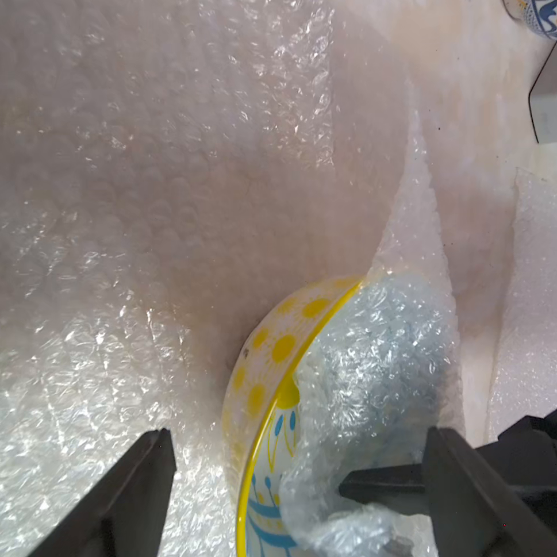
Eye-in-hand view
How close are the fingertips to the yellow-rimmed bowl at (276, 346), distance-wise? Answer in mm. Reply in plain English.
It measures 39 millimeters.
